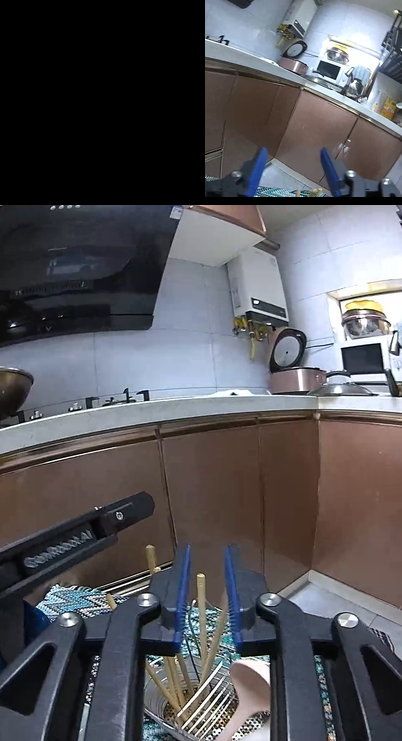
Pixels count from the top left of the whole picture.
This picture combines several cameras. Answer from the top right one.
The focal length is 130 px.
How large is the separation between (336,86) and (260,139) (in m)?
0.981

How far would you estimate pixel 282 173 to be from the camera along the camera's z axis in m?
0.962

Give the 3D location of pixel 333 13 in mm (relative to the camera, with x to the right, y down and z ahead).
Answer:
(426, -1169, 1427)

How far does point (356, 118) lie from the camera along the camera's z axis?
801 mm

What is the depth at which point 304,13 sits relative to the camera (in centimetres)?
122.5

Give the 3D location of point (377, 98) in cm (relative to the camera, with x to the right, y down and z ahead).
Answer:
(78.1, -2.1, 118.6)

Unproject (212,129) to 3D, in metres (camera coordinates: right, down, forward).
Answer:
(-0.312, 0.095, 0.344)

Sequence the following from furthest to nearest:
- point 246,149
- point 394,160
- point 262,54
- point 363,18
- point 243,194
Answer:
point 363,18, point 262,54, point 394,160, point 246,149, point 243,194

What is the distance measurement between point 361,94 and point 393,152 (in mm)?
624

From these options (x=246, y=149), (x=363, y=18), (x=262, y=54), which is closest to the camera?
(x=246, y=149)

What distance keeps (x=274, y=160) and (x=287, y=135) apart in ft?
0.938

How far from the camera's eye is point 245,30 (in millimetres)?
866

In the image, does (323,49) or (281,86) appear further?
(323,49)

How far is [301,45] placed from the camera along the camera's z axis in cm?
135.8

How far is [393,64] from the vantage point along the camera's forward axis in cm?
89.7

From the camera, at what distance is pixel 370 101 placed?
49.45 inches

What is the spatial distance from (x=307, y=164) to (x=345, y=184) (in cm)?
95.0

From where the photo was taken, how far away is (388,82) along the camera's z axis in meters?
1.192

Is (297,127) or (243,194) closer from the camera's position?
(243,194)

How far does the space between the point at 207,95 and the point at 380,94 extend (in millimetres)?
1404

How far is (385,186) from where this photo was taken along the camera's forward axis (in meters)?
0.061

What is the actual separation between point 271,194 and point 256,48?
3.762 ft

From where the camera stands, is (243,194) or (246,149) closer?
(243,194)
